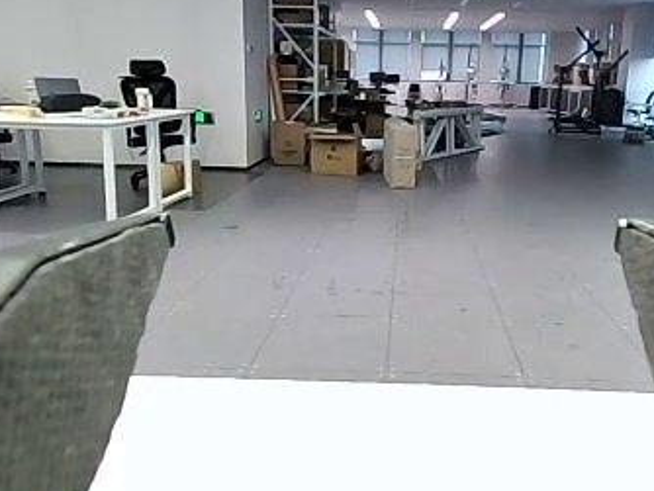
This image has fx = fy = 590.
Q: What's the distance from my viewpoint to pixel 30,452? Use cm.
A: 7.6 cm.
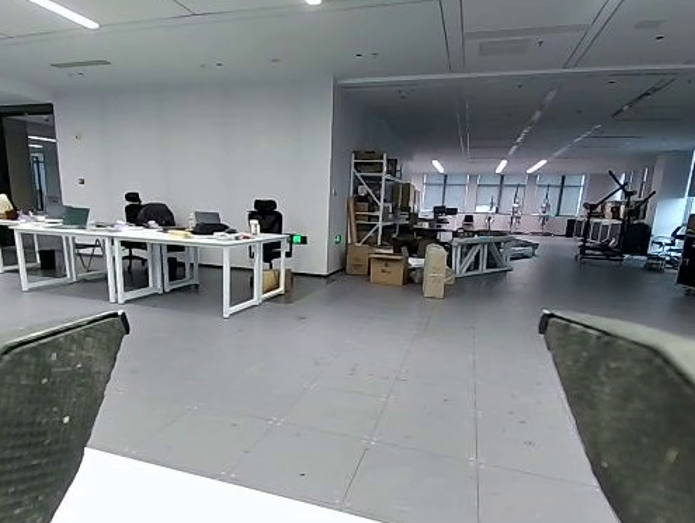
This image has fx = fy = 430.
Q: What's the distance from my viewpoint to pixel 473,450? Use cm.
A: 194.6 cm.
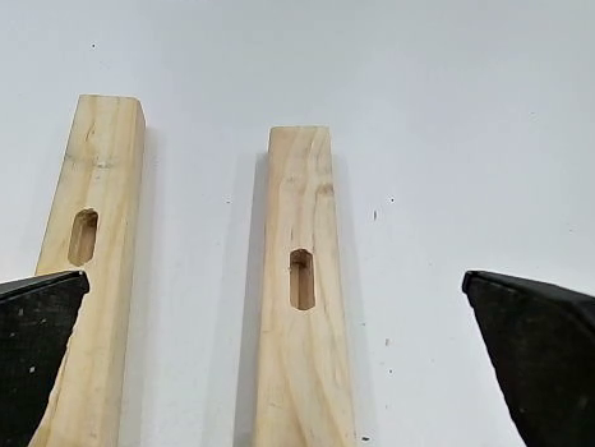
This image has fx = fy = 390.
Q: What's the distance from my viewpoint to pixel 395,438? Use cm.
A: 14.6 cm.
